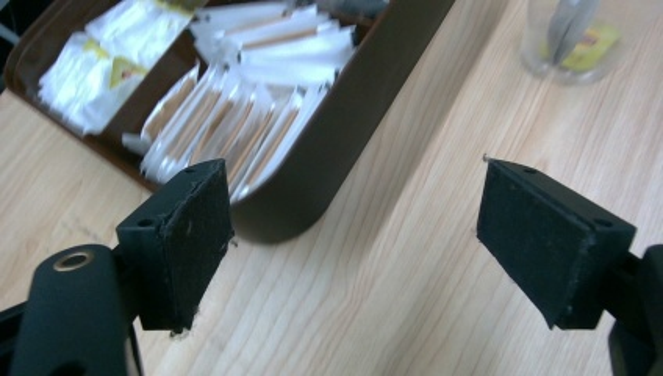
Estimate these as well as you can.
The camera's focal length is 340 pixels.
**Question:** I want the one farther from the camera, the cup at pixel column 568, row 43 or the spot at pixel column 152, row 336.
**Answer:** spot at pixel column 152, row 336

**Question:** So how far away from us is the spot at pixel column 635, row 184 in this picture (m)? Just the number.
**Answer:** 0.158

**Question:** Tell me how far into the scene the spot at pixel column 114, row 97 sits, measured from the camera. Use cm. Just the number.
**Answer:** 21.1

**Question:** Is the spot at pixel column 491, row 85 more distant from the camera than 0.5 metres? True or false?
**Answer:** False.

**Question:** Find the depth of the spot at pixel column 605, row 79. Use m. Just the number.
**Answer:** 0.179

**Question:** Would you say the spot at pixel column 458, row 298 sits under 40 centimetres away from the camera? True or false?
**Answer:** True.

